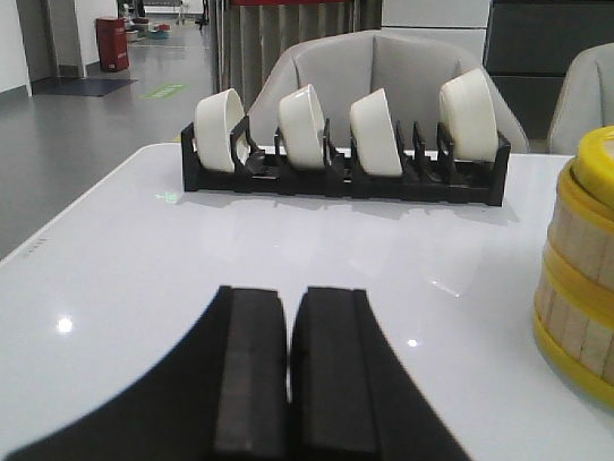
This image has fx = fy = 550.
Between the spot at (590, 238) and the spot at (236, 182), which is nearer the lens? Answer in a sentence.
Depth-wise, of the spot at (236, 182) and the spot at (590, 238), the nearer is the spot at (590, 238).
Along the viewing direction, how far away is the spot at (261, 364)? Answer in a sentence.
The range from the camera to the spot at (261, 364) is 90 mm.
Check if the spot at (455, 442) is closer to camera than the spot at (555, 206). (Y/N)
Y
